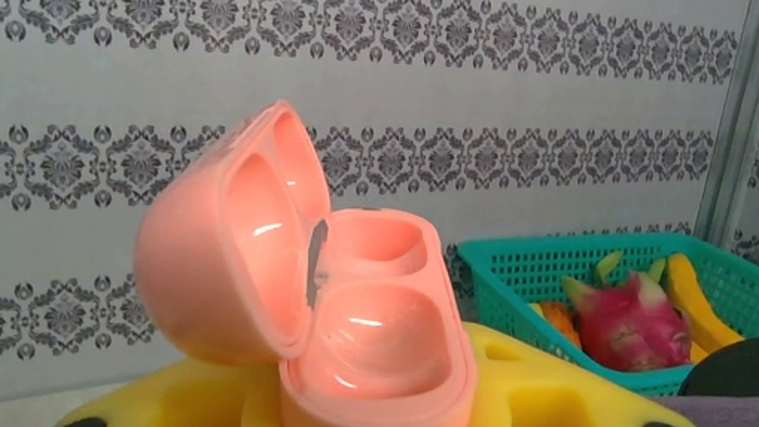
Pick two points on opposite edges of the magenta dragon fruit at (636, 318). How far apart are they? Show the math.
Real size ≈ 9.3 cm
Edges: (579, 328), (677, 312)
Size in the image = √((677 − 579)² + (328 − 312)²) = 99 px
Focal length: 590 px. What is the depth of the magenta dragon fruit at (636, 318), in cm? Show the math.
Depth = focal length × real size ÷ size in the image = 590 × 9.3 ÷ 99 = 55.4 cm
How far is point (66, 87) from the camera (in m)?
0.456
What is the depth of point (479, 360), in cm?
7.5
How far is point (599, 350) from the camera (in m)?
0.569
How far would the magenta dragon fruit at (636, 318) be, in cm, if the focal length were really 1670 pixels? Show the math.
Depth = focal length × real size ÷ size in the image = 1670 × 9.3 ÷ 99 = 156.9 cm
